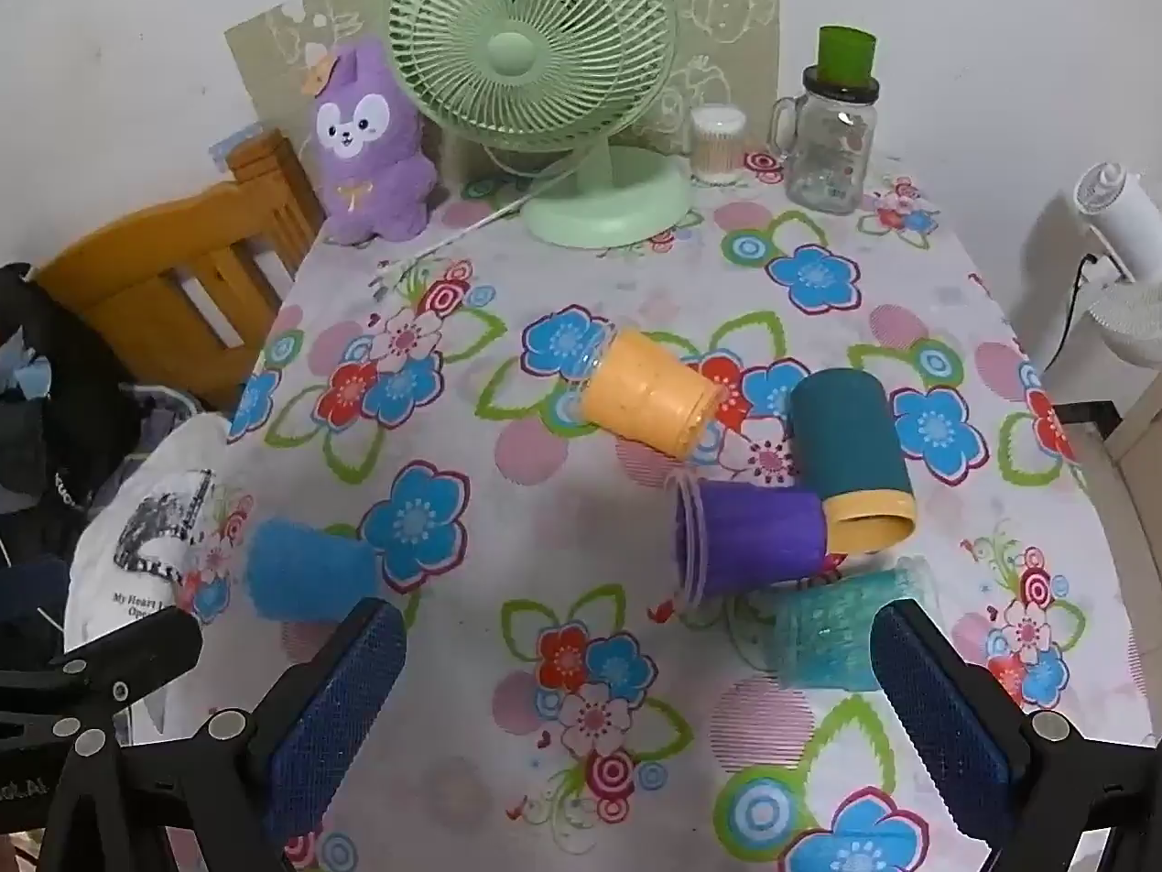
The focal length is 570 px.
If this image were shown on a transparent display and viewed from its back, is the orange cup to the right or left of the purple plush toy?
left
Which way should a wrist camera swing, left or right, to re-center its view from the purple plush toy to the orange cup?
right
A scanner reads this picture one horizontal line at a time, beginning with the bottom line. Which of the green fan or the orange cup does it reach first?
the orange cup
